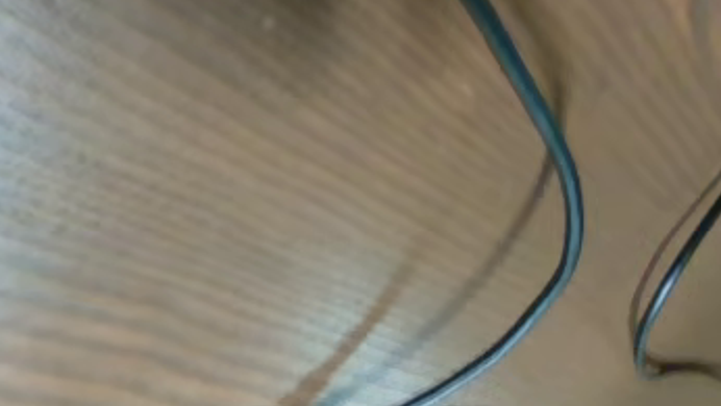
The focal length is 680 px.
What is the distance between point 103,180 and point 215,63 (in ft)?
0.107

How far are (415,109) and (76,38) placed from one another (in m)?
0.078

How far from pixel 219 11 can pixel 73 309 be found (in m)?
0.076

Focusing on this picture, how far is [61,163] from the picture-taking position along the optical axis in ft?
0.426

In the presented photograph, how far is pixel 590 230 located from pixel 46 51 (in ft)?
0.604

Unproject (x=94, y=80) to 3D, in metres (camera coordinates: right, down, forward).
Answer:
(-0.048, -0.022, 0.123)

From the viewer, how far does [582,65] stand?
0.593ft

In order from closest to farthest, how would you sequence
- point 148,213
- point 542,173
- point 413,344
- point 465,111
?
point 148,213, point 465,111, point 542,173, point 413,344

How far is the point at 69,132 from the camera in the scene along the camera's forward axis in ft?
0.415

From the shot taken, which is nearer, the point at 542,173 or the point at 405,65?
the point at 405,65

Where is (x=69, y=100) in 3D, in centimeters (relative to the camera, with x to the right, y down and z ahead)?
(-5.2, -1.8, 12.3)

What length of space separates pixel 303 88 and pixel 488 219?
0.084 m

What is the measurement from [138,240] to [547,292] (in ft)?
0.513

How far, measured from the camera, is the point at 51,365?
0.526ft

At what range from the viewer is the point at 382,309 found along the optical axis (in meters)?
0.209

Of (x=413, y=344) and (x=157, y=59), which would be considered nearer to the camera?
(x=157, y=59)

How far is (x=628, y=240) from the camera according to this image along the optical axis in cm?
25.4

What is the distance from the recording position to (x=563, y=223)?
0.740 ft

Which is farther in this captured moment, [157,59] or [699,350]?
[699,350]

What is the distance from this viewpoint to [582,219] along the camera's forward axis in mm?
228

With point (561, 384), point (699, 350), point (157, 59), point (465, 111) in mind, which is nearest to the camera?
point (157, 59)

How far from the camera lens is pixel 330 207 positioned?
0.559ft

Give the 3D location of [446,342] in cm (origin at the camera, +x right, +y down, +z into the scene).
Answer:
(3.1, 5.0, 24.0)
